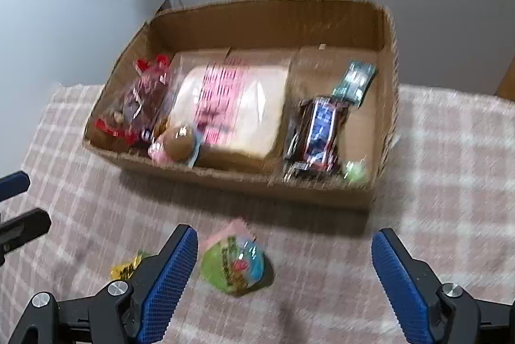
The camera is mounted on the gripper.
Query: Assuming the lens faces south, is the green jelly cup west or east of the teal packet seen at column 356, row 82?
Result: east
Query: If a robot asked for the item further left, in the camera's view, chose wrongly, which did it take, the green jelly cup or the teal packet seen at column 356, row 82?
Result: the teal packet
